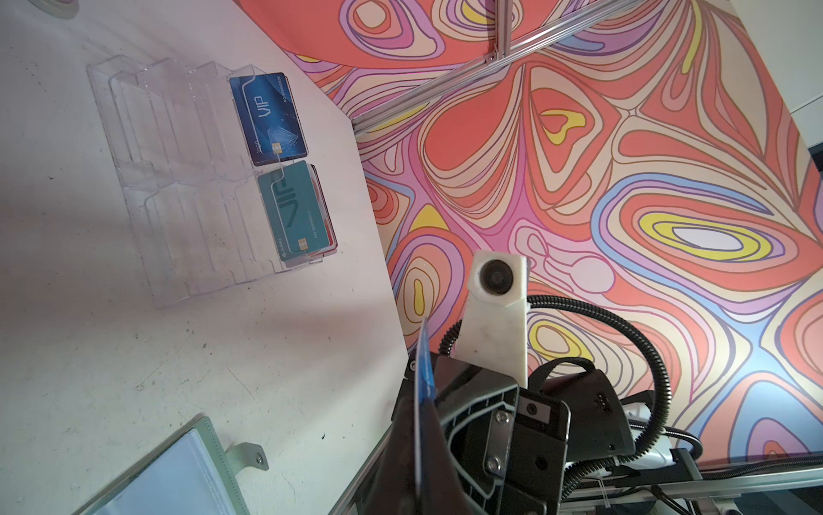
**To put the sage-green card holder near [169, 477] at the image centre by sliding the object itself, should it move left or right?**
right

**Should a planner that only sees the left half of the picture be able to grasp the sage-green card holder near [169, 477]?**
yes

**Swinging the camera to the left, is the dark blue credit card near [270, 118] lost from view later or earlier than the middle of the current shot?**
later

